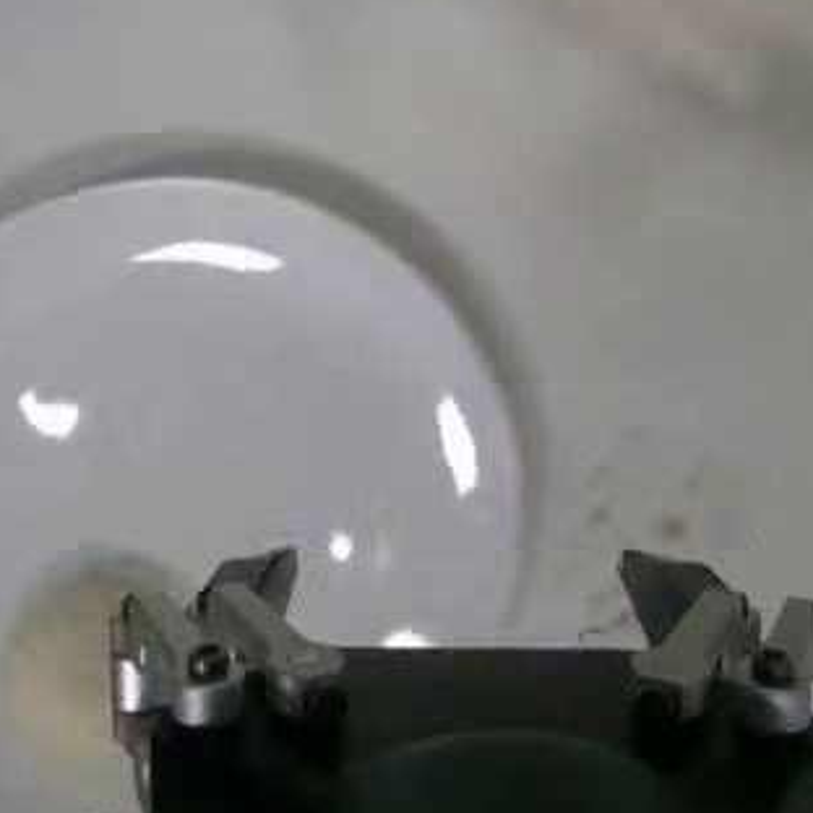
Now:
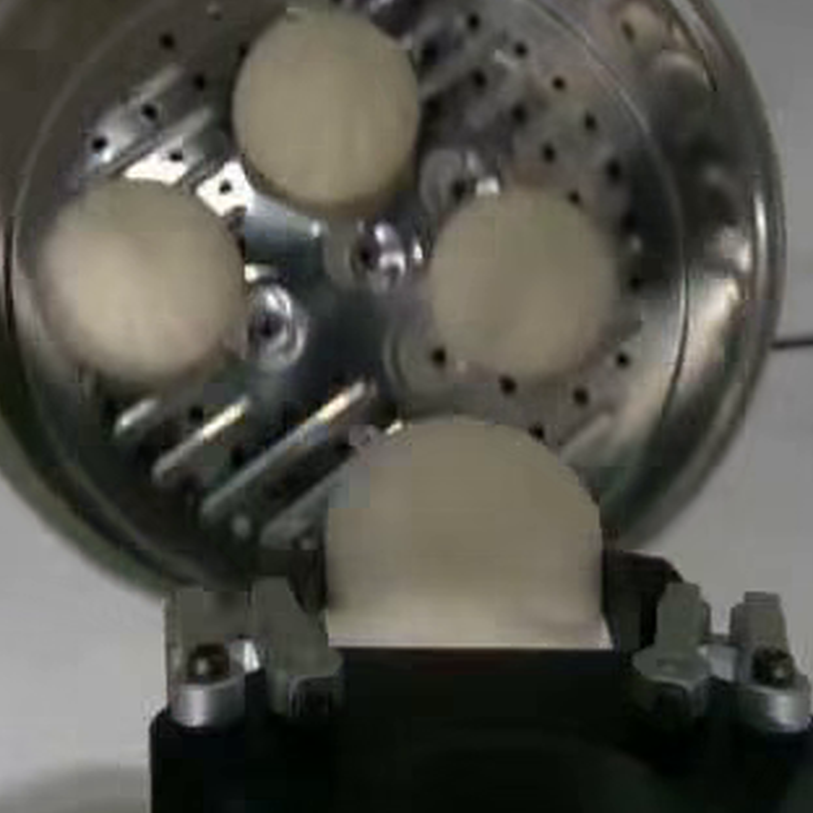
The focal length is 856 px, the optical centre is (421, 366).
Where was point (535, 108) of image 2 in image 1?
out of view
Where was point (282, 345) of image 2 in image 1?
out of view
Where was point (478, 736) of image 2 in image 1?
on the gripper
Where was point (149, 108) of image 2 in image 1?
out of view
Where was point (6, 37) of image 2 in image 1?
out of view
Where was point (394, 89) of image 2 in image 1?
out of view
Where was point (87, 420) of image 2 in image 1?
out of view
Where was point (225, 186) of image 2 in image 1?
out of view
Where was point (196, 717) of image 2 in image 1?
on the gripper
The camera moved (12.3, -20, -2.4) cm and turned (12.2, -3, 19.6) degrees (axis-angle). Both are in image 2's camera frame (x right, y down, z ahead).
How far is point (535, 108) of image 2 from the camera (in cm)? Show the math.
Same point in image 1: out of view, so can't triangulate
Depth ≈ 38.3 cm
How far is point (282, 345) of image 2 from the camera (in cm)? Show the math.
Same point in image 1: out of view, so can't triangulate
Depth ≈ 35.4 cm
